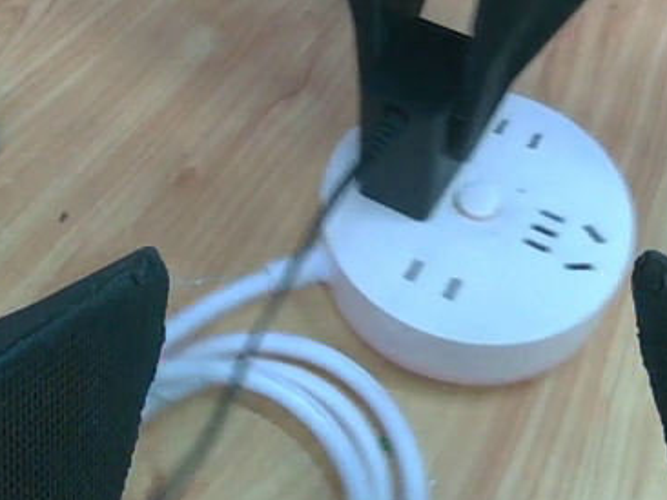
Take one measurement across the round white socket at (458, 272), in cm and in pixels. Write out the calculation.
Real span: about 10.1 cm
Edge pixels: (356, 332), (622, 178)
Span in the image = sqrt((622 - 356)^2 + (332 - 178)^2) = 307 px
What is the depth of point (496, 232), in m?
0.246
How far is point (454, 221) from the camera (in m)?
0.248
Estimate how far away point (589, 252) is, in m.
0.245
